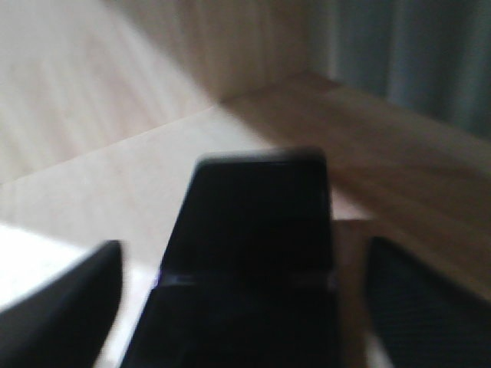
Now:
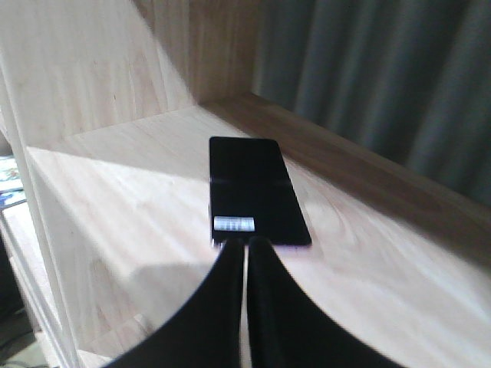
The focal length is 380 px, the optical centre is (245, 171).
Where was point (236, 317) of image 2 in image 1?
on the gripper
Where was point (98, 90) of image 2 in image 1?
[32, 108]
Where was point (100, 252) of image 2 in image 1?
out of view
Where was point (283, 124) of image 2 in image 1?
[353, 122]
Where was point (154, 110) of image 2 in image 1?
[143, 124]
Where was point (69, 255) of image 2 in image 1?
hidden
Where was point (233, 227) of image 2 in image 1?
out of view
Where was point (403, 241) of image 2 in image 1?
out of view
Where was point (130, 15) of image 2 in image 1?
out of view
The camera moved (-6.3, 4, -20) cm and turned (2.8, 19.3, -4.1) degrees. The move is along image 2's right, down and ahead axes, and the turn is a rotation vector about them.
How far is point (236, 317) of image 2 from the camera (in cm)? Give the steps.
Match in image 1: it moves with the camera, so can't triangulate
Depth by eye ≈ 7.5 cm
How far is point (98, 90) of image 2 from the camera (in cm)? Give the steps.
Match in image 1: (32, 108)
Lens distortion: small
Corrected for the turn = (32, 108) rotated by (-2.8, -19.3, 4.1) degrees = (-175, 85)
Disparity in x = -175 − 98 = -273 px
Pixels from centre = -175 − 245 = -420 px
Depth = (focal length × move right − pixels from centre × move ahead) ÷ disparity = (380 × (-6.3) − (-420) × (-20)) ÷ (-273) = (-2394 − 8400) ÷ (-273) = -10794 ÷ (-273) = 39.5 cm
